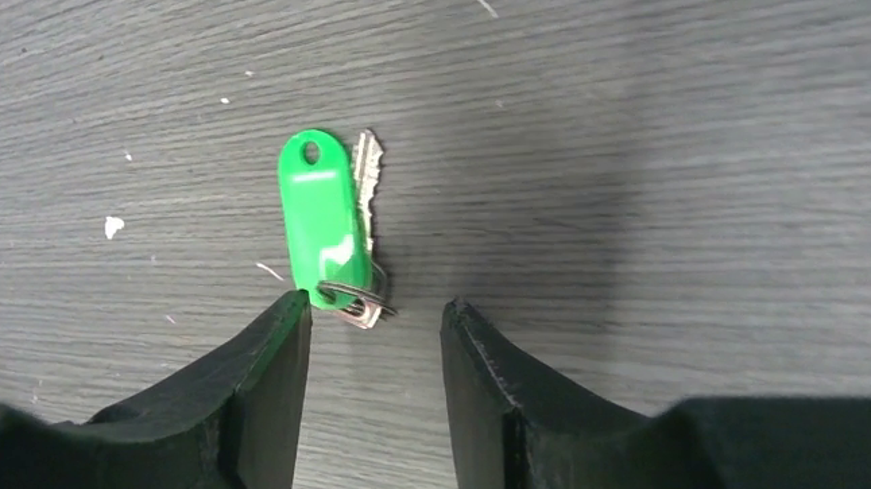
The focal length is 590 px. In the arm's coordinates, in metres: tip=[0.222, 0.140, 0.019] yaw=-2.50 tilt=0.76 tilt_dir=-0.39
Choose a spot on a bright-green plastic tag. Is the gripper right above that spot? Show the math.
Bright-green plastic tag: pixel (318, 193)
Going straight down, the gripper lands at: (385, 303)
Offset right in the image ≈ -0.017 m
Offset up in the image ≈ 0.029 m
Image right, in the arm's axes = (cos(yaw), sin(yaw)) = (cos(-2.50), sin(-2.50)) = (-0.801, -0.598)
Image up, in the arm's axes = (-sin(yaw), cos(yaw)) = (0.598, -0.801)
Move = offset right · image right + offset up · image up = -0.017 · (-0.801, -0.598) + 0.029 · (0.598, -0.801) = (0.031, -0.013) m
Target = tip + move = (0.222, 0.140) + (0.031, -0.013) = (0.253, 0.127) m
Length of the move = √(0.031² + (-0.013)²) = 0.034 m
Lined up (within 0.02 m)? 0.034 ≥ 0.02, so no
